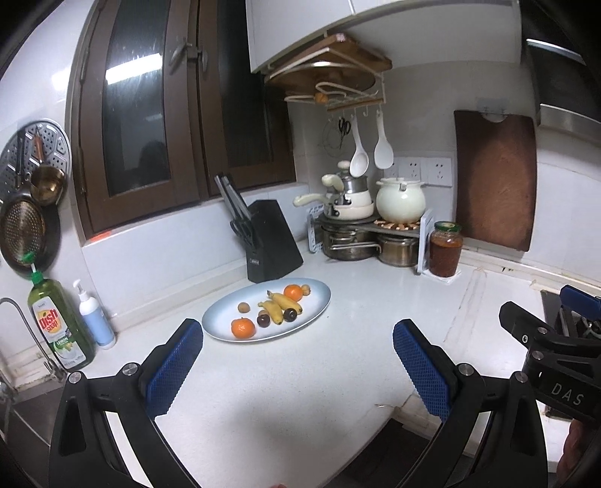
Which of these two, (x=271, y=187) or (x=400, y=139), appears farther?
(x=271, y=187)

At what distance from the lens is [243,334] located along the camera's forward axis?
42.6 centimetres

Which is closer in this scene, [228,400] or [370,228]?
[228,400]

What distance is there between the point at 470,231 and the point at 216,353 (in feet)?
2.487

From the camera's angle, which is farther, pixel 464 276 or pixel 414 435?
pixel 464 276

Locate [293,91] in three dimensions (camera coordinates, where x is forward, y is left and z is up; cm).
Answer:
(53.4, 1.1, 46.2)

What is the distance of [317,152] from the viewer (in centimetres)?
82.0

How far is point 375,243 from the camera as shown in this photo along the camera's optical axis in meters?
0.709

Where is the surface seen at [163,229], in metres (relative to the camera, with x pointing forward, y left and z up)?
(0.533, 0.354, 0.066)

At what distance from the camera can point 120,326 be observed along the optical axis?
472mm

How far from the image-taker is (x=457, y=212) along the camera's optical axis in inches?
22.89

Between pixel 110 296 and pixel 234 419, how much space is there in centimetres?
46.2

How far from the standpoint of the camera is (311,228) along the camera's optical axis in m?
0.799

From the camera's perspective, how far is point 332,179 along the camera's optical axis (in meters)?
0.574

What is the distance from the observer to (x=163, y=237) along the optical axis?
1.769ft

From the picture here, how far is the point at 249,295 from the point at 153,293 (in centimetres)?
27.7

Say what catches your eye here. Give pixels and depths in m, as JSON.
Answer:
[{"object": "oval pale-blue plate", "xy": [319, 297], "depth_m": 0.557}, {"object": "jar", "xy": [445, 248], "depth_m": 0.532}, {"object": "black knife block", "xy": [271, 240], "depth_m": 0.636}]

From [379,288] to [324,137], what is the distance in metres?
0.581
